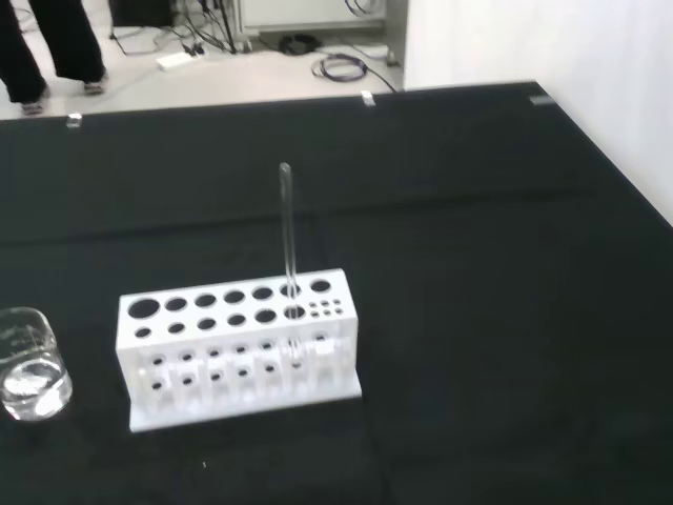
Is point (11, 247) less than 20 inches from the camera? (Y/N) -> N
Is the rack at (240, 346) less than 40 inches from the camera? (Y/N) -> Y
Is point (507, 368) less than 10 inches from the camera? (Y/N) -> N
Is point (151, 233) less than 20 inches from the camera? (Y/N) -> N
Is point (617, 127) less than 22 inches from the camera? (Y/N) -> N
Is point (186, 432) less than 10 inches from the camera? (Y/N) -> N
